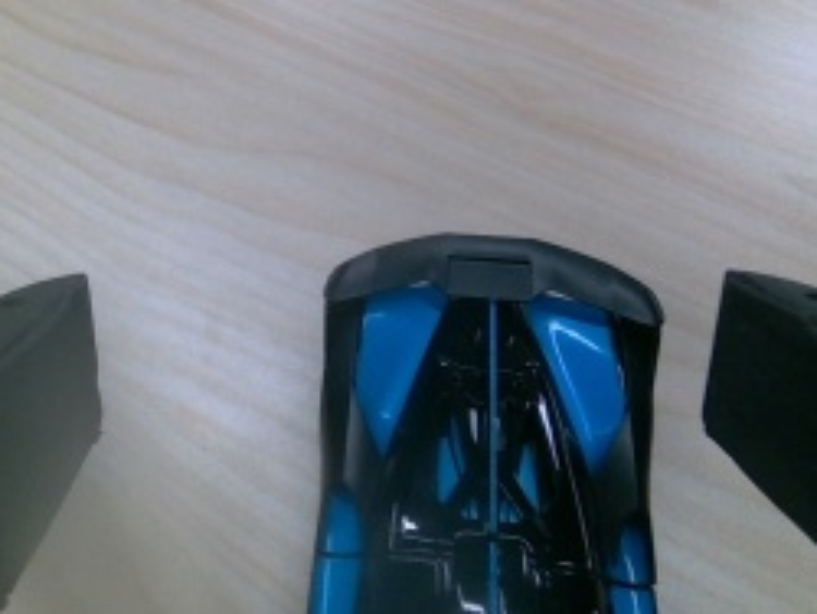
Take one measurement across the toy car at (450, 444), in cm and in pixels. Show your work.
Actual span ≈ 6.2 cm
Edge pixels: (323, 443), (647, 446)
Apparent span = sqrt((647 - 323)^2 + (446 - 443)^2) = 324 px
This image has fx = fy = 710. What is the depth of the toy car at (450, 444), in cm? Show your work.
Depth = focal length * actual span / apparent span = 710 * 6.2 / 324 = 13.6 cm
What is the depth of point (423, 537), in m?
0.13
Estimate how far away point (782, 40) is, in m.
0.22
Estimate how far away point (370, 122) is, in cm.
20.8
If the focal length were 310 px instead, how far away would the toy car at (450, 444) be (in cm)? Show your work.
Depth = focal length * actual span / apparent span = 310 * 6.2 / 324 = 5.9 cm
